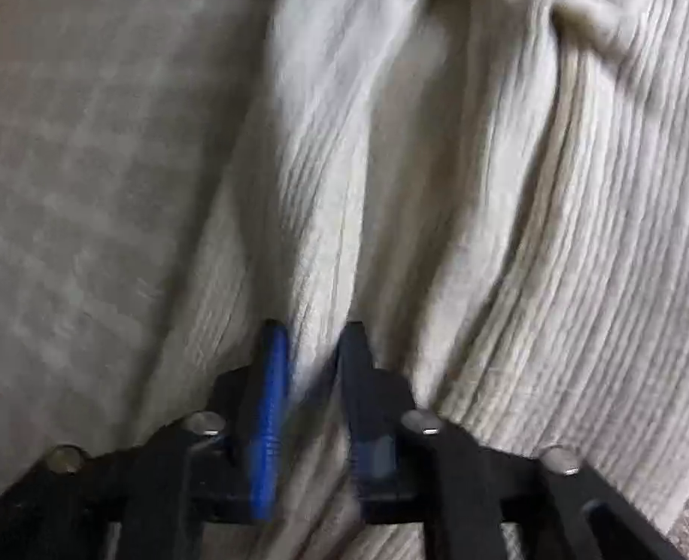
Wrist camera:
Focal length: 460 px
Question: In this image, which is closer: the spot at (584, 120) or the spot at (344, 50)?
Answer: Should be the spot at (584, 120).

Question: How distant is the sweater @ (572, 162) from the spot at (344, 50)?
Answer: I'd say 7.8 cm.

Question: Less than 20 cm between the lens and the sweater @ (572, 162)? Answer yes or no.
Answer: yes

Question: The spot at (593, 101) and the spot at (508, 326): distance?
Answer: Around 6.6 cm.

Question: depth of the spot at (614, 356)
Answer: I'd say 10.7 cm.

